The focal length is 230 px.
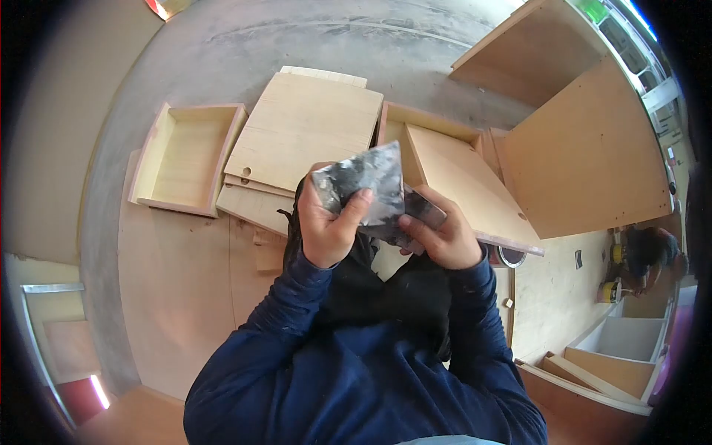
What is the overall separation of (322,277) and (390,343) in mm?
144

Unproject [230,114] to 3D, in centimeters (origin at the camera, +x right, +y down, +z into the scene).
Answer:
(-46.3, -39.6, 69.8)

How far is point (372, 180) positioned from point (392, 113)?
0.66 m

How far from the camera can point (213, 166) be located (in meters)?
0.70

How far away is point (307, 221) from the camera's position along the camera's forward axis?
0.27 metres

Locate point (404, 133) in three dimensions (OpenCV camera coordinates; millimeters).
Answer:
(178, -316, 770)

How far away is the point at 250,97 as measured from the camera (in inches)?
35.41

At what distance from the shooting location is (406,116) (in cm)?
80.7

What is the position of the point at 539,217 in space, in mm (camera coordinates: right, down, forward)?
(841, -17, 794)

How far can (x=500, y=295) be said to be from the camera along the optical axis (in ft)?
2.69

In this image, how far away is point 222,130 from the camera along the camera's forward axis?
69.9cm

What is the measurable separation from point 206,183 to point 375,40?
3.644ft

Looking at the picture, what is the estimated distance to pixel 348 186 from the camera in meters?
0.26

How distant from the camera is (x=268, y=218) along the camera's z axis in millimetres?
718

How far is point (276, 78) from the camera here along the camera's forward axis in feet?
2.50
